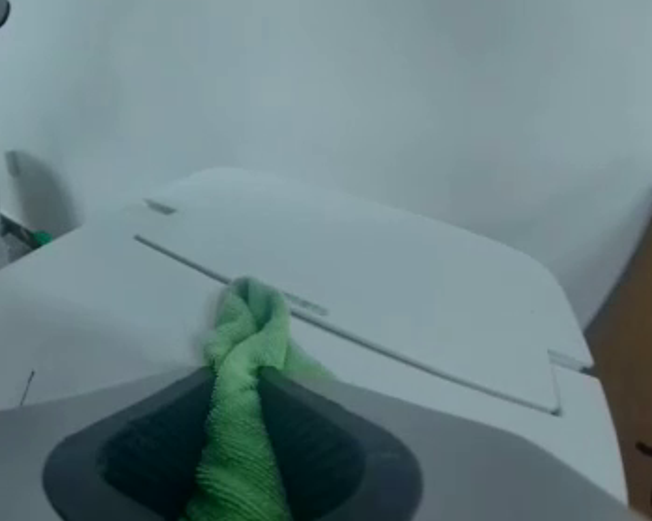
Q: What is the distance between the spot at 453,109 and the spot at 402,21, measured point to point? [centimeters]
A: About 12.3 cm.
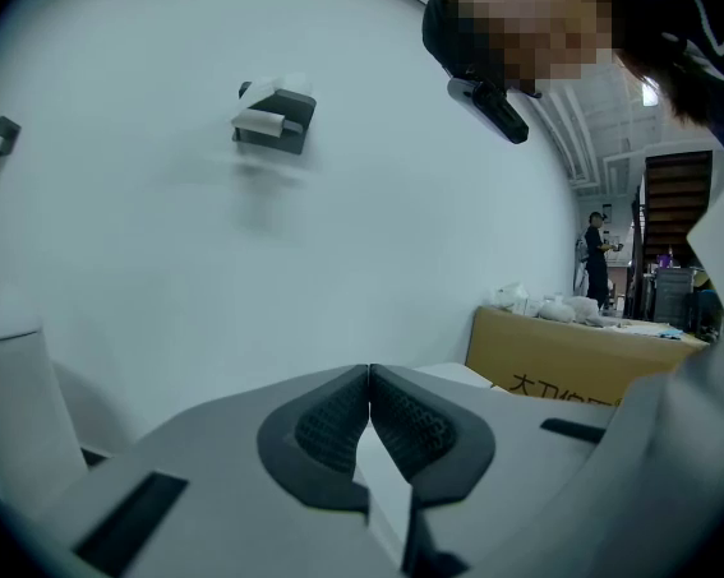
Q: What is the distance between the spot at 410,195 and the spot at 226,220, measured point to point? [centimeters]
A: About 51.3 cm.
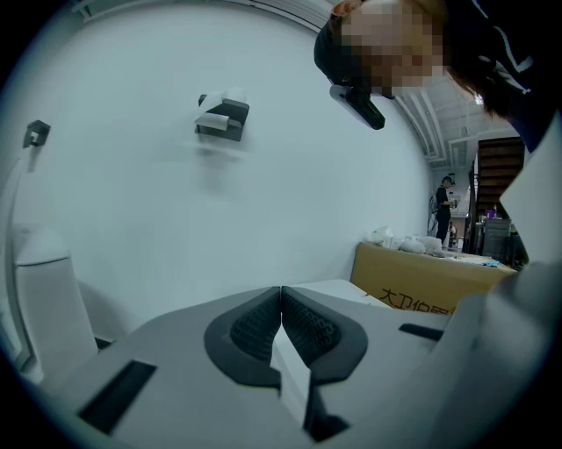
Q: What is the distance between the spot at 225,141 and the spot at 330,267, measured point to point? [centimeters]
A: About 77.4 cm.
